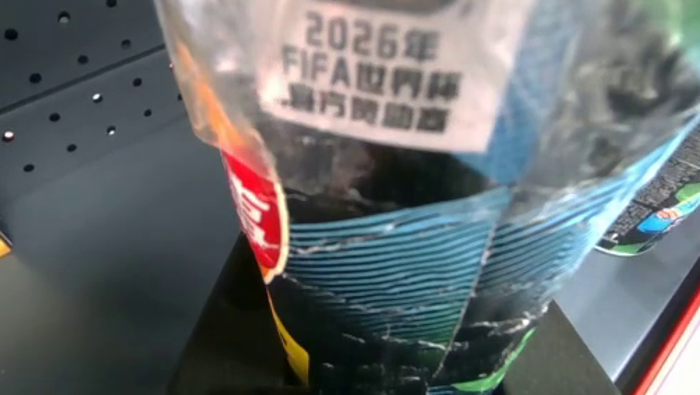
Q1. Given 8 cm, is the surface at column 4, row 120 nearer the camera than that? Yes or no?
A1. no

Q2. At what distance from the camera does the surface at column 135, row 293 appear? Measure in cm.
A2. About 21.4 cm from the camera.

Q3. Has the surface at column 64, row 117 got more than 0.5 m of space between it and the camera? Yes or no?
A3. no

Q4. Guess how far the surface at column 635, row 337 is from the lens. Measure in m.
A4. Its depth is about 0.250 m.

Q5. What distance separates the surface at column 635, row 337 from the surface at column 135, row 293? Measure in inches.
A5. approx 10.2 in

